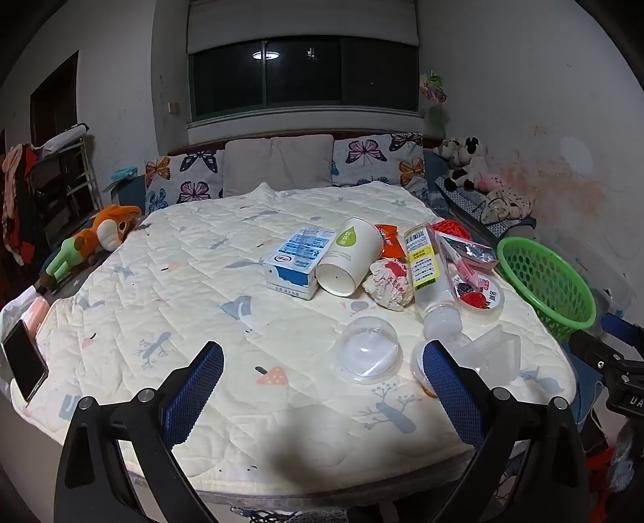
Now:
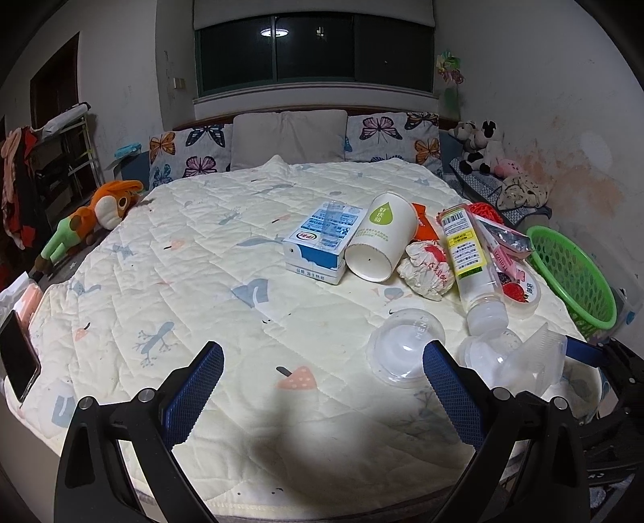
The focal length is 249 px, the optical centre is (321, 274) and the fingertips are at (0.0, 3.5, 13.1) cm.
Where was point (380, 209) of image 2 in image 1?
[345, 233]
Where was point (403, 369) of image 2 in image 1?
[363, 369]
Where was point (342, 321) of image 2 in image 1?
[312, 329]
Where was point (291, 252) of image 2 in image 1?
[269, 272]
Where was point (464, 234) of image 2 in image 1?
[423, 251]
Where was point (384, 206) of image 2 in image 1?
[349, 230]
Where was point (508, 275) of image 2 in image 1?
[471, 285]
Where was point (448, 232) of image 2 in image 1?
[410, 250]
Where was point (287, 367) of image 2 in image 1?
[264, 367]
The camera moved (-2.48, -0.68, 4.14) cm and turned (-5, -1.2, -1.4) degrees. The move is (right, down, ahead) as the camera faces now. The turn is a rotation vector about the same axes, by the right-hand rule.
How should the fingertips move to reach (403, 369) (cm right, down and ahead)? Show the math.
Match in image 1: (363, 369)
Lens distortion: too large to triangulate
Estimated depth: about 17.3 cm
Right of the camera: about 6.3 cm
Down from the camera: about 7.4 cm
From the fingertips = (right, down, depth) - fingertips = (6.3, 7.4, 17.3) - (0.0, 3.5, 13.1) = (6.3, 3.9, 4.2) cm
Between the fingers? no
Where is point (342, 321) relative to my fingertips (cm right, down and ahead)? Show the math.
Match in image 1: (312, 329)
Lens distortion: small
Corrected for the turn = (312, 329) rotated by (5, 1.2, 1.4) degrees = (316, 306)
Disparity in x = 316 - 342 = -26 px
Pixels from centre = 316 - 321 = -5 px
Depth = (focal length * move right - pixels from centre * move ahead) / disparity = (249 * (-2.48) - (-5) * 4.14) / (-26) = (-617.52 - (-20.7)) / (-26) = -596.82 / (-26) = 23.0 cm
Right of the camera = (x - centre x) * depth / focal length = (342 - 321) * 23.0 / 249 = 1.9 cm
Down from the camera = (y - centre y) * depth / focal length = (321 - 274) * 23.0 / 249 = 4.3 cm
From the fingertips = (right, down, depth) - fingertips = (1.9, 4.3, 23.0) - (0.0, 3.5, 13.1) = (1.9, 0.8, 9.9) cm
Between the fingers? no
